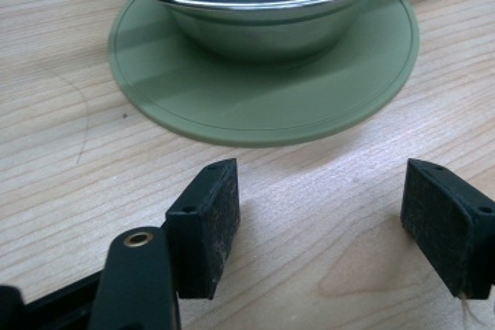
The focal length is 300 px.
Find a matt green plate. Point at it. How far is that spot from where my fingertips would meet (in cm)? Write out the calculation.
Where the fingertips would meet: pixel (317, 185), depth ~ 11.4 cm
Matt green plate: pixel (206, 103), depth ~ 13.0 cm
Ahead = object depth - fingertip depth = 13.0 - 11.4 = 1.6 cm
Right of the fingertips ~ -4.6 cm
Down from the fingertips ~ -3.4 cm
Total distance = sqrt(ahead**2 + right**2 + down**2) = sqrt(1.6**2 + (-4.6)**2 + (-3.4)**2) = 5.9 cm
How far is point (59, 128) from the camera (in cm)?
12.8
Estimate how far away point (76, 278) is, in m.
0.097
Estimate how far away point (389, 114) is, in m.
0.131
